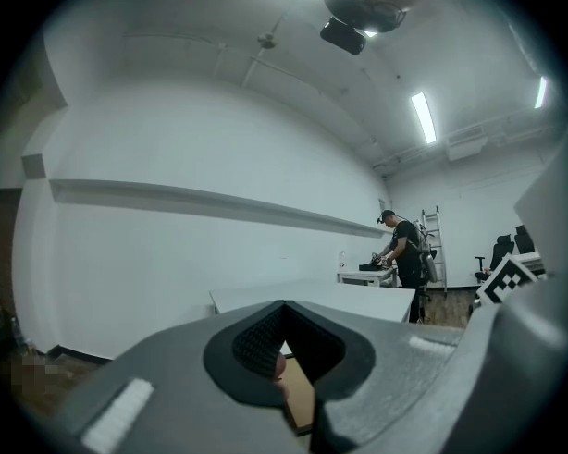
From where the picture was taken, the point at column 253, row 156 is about 122 cm away.
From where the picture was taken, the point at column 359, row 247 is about 217 cm away.
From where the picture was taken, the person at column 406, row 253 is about 124 cm away.
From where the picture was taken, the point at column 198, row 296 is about 89 cm away.
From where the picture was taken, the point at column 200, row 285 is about 92 cm away.
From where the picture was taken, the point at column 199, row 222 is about 100 cm away.
